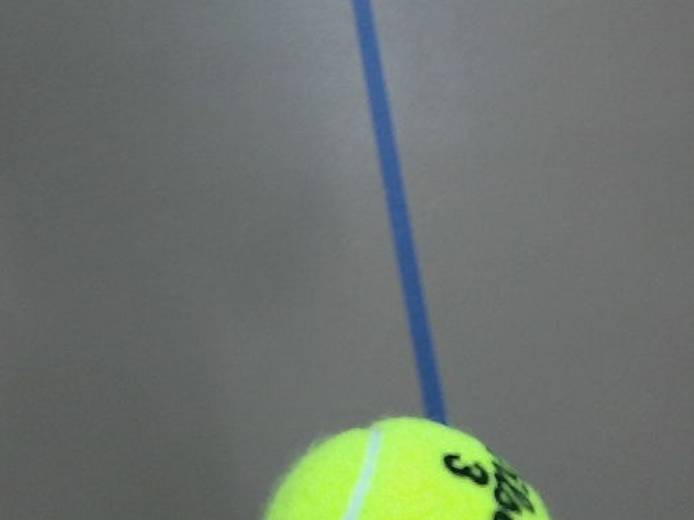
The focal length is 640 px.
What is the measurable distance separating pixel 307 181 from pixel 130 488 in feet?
0.561

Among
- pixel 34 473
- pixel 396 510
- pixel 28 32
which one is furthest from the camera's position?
pixel 28 32

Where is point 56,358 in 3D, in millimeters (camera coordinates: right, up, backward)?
(-141, -48, -313)

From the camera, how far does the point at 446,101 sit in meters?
0.339

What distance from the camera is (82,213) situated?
32.3cm

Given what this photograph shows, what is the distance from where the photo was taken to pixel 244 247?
32.4cm

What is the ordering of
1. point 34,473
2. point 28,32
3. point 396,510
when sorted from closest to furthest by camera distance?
point 396,510 → point 34,473 → point 28,32

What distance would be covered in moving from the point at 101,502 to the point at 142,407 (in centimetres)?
4.7

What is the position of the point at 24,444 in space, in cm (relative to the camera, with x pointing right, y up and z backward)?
(-15.3, -8.7, -30.8)

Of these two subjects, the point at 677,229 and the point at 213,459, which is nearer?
the point at 213,459

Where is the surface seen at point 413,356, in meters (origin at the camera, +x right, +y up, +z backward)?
(0.033, -0.048, -0.321)

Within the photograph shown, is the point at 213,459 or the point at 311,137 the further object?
the point at 311,137

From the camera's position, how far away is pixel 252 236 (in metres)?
0.325

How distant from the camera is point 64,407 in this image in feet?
1.020

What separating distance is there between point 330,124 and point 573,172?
13.0cm

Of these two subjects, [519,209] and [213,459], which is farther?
[519,209]

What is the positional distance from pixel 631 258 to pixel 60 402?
29.4 centimetres

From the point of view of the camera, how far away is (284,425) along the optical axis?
0.314 m

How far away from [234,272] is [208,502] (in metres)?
0.110

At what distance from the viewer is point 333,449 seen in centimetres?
15.5

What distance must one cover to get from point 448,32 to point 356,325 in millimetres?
165

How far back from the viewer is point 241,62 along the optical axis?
336 millimetres

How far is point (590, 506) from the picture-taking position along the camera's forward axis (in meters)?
0.316
